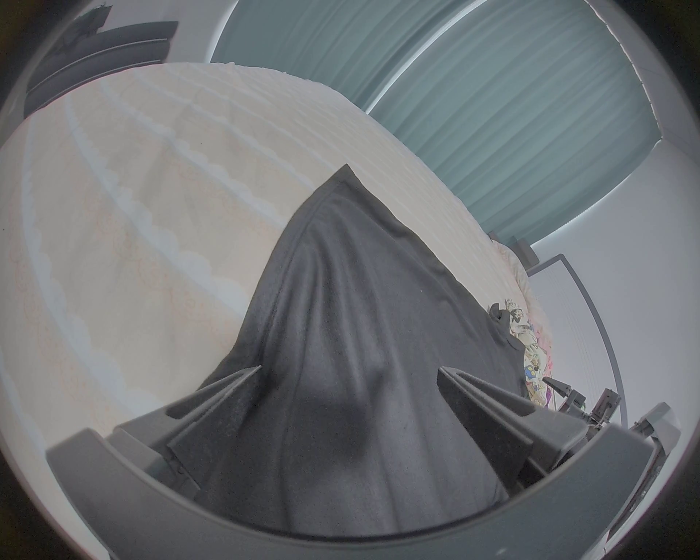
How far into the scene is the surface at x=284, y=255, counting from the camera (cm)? 13.3
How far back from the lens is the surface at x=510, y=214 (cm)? 125.4
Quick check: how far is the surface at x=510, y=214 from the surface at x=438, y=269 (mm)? 1684
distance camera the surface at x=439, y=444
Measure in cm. 12.7
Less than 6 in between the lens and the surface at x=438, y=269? no
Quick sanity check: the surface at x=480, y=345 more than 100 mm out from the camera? yes
